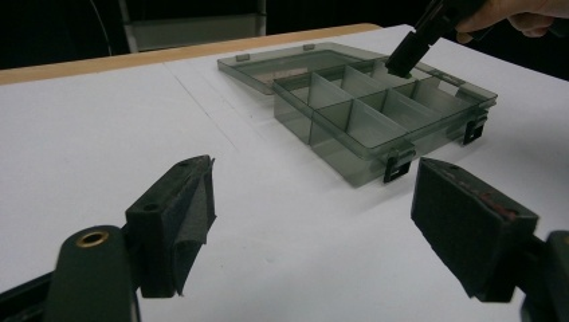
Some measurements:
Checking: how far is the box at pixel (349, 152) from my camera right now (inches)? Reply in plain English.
The box at pixel (349, 152) lies at roughly 9.2 inches from the camera.

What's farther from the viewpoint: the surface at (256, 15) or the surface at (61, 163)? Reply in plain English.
Between the surface at (256, 15) and the surface at (61, 163), the one lying at greater depth is the surface at (256, 15).

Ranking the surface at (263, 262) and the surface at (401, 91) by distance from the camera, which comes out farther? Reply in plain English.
Of the surface at (263, 262) and the surface at (401, 91), the more distant from the viewpoint is the surface at (401, 91).

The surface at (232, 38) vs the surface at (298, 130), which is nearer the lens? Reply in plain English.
Comparing the surface at (232, 38) with the surface at (298, 130), the nearer to the camera is the surface at (298, 130).

